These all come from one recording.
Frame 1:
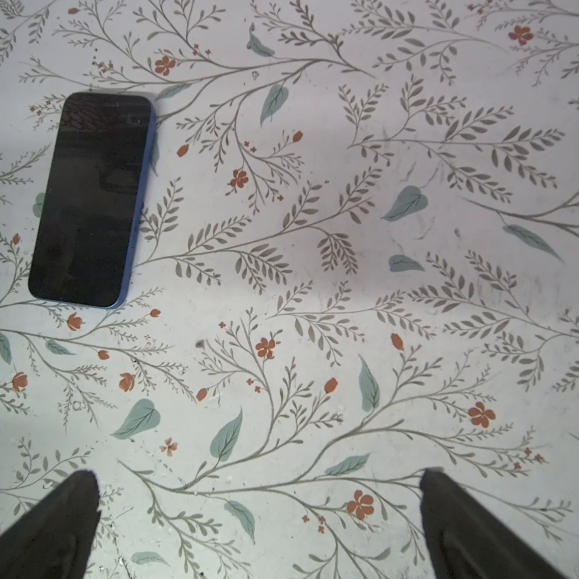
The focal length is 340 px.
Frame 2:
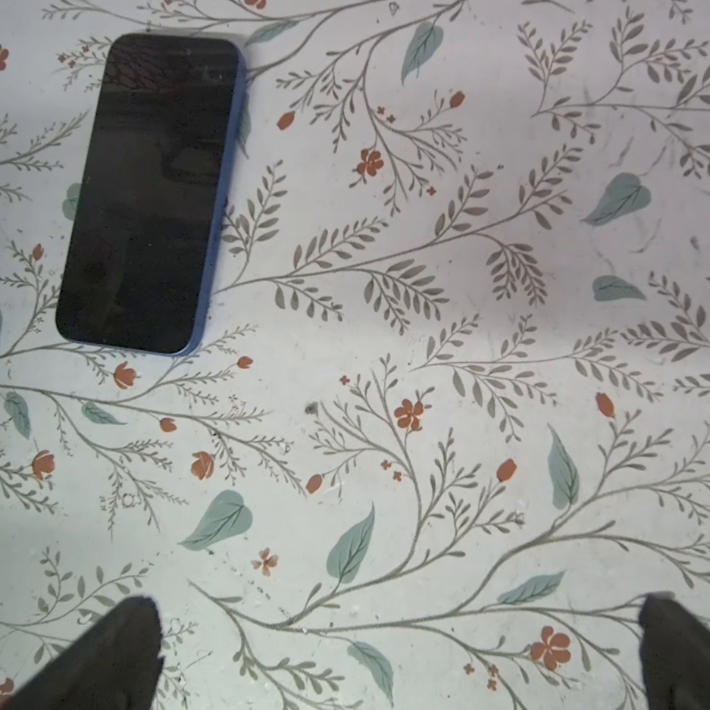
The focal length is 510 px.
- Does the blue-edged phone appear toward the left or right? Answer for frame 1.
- Left.
